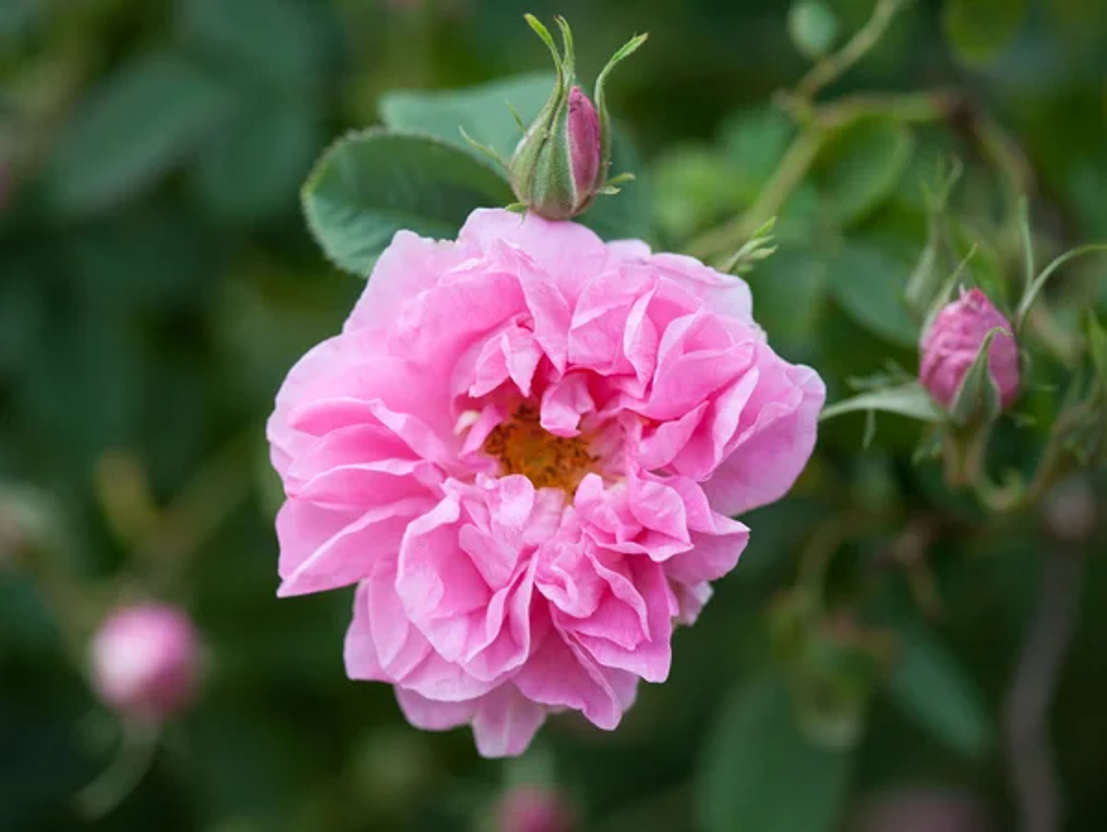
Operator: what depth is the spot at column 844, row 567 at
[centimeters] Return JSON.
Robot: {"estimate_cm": 36.9}
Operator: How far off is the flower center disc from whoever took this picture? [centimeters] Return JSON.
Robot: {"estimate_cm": 28.8}
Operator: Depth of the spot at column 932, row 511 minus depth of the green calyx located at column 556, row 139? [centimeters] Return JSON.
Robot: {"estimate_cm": 8.6}
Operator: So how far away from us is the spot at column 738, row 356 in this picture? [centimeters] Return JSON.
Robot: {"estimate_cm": 25.9}
